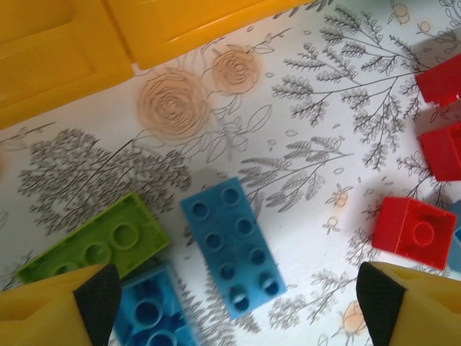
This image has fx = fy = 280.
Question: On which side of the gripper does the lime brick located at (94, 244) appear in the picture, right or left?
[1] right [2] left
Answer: 2

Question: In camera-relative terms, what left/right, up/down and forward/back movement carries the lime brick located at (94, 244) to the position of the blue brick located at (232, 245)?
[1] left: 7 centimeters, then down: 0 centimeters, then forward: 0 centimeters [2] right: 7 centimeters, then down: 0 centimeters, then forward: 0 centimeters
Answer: 2

